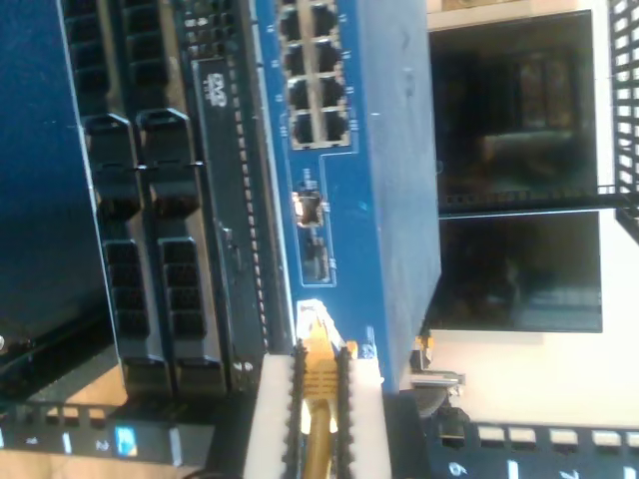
Operator: is the camera less than 0.4 meters away from the switch at <348, 150>
If it isn't there, say unknown.
Robot: yes
Operator: What's the distance to the spot at <567, 133> from the camera position? Use a full sentence.
Robot: Along the camera's viewing axis, the spot at <567, 133> is 2.8 meters out.
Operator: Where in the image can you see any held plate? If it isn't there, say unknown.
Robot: unknown
